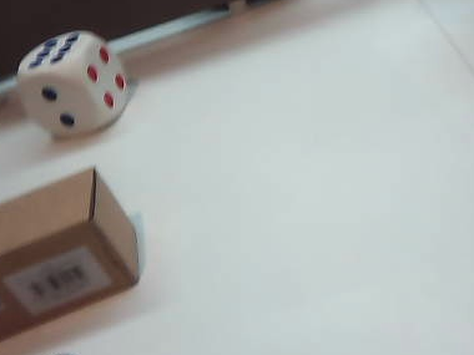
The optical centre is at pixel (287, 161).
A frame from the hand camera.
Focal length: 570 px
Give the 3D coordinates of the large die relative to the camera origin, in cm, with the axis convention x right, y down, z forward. -21.3, -8.4, 56.1
